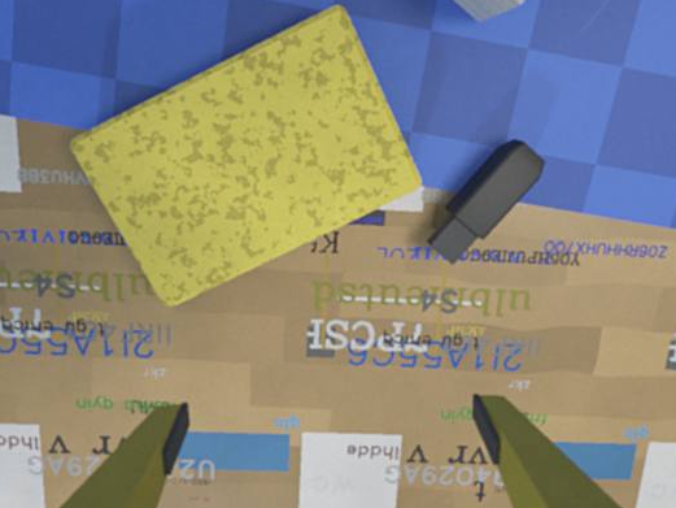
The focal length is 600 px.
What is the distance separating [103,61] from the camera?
0.222 metres

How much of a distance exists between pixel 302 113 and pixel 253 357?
0.352 ft

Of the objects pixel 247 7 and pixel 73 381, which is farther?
pixel 73 381

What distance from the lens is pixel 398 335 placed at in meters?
0.256

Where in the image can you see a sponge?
[249,157]

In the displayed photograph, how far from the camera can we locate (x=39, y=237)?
0.785ft

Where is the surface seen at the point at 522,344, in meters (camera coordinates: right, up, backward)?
(0.079, -0.039, -0.259)

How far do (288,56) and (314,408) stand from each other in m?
0.147

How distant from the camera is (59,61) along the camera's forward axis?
0.222m

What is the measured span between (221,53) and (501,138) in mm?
111

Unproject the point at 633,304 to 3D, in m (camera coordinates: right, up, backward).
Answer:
(0.126, -0.021, -0.256)

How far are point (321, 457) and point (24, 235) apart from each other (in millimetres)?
155

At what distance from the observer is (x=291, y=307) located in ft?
0.823

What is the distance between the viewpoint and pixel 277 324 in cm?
25.2

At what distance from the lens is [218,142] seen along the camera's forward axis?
20.6cm

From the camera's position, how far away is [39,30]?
0.219 meters

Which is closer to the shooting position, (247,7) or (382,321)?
(247,7)

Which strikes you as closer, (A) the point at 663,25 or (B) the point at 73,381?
(A) the point at 663,25

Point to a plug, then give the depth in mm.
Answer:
[487, 198], 223 mm
